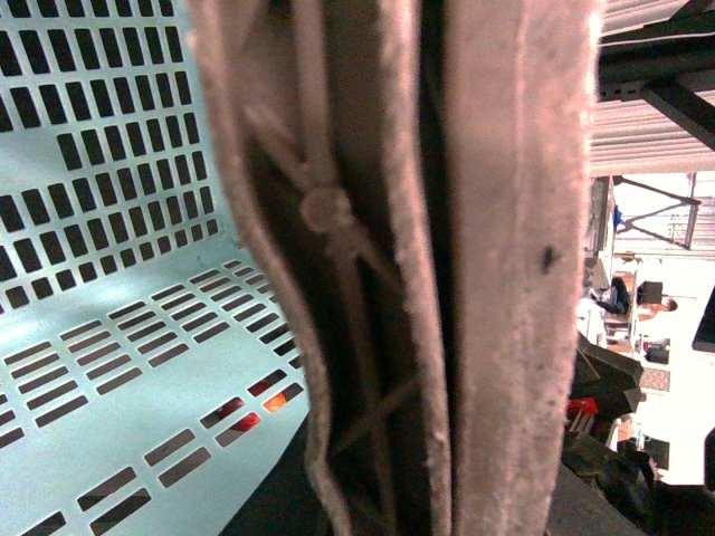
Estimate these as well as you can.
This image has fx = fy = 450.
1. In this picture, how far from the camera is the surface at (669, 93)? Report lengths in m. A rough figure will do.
It's roughly 0.61 meters from the lens.
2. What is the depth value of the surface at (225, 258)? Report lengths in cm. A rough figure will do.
27 centimeters, roughly.
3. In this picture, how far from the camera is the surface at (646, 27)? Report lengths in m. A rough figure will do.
Around 0.64 meters.
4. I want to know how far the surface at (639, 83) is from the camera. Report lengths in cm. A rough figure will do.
The camera is 64 centimeters from the surface at (639, 83).
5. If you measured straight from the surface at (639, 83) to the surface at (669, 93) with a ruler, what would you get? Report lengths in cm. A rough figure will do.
~4 centimeters
